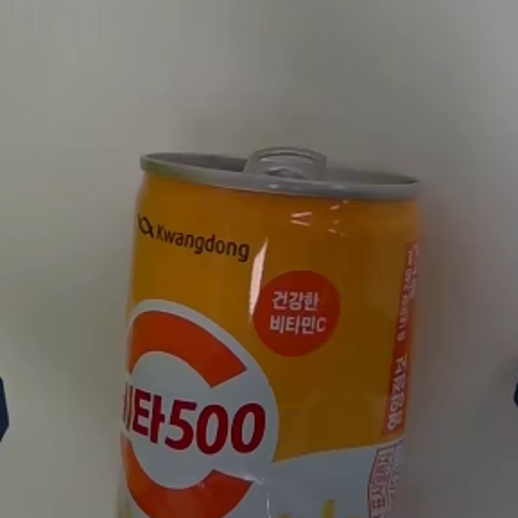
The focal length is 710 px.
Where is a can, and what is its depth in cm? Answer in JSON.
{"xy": [269, 339], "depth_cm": 10.6}
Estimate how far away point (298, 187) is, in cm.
10.5
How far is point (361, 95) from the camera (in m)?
0.15
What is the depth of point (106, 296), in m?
0.18
